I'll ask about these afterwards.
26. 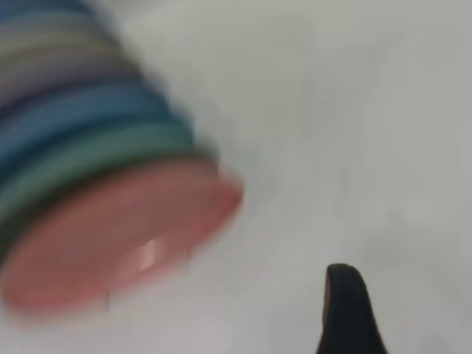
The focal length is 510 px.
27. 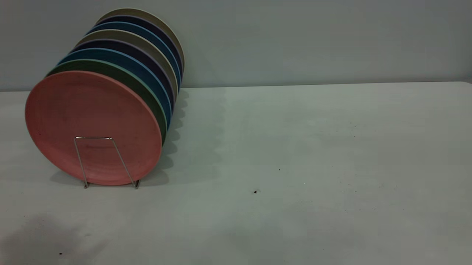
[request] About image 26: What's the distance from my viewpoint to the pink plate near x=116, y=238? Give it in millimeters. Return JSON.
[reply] {"estimate_mm": 430}
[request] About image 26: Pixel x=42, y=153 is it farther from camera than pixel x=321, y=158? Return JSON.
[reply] {"estimate": false}
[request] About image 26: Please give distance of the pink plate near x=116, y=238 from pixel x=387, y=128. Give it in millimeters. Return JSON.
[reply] {"estimate_mm": 342}
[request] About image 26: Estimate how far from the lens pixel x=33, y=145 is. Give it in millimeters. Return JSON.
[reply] {"estimate_mm": 327}
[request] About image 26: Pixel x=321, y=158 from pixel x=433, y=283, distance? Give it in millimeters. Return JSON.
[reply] {"estimate_mm": 178}
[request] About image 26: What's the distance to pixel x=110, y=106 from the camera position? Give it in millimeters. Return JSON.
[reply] {"estimate_mm": 355}
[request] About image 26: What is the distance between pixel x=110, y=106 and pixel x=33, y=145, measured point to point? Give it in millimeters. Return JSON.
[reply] {"estimate_mm": 57}
